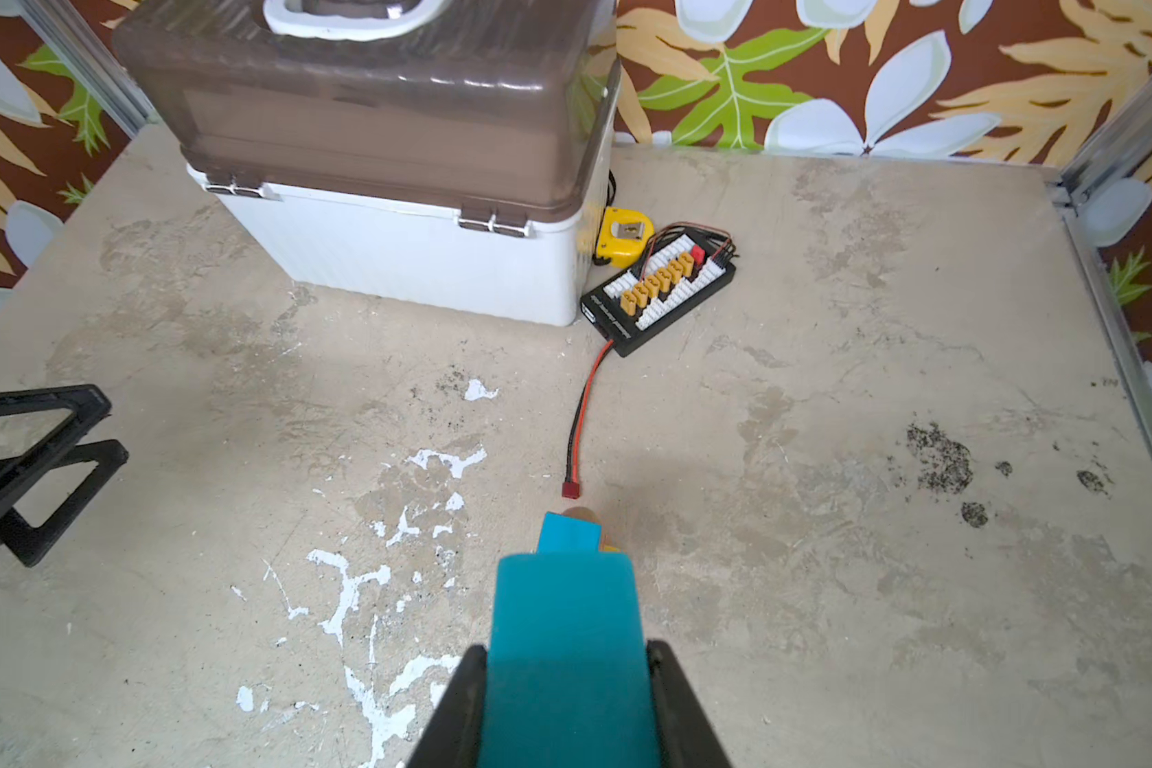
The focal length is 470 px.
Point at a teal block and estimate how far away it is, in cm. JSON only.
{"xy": [568, 753], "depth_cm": 7.1}
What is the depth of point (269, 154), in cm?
34.0
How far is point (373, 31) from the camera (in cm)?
27.7
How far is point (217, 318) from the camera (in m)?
0.483
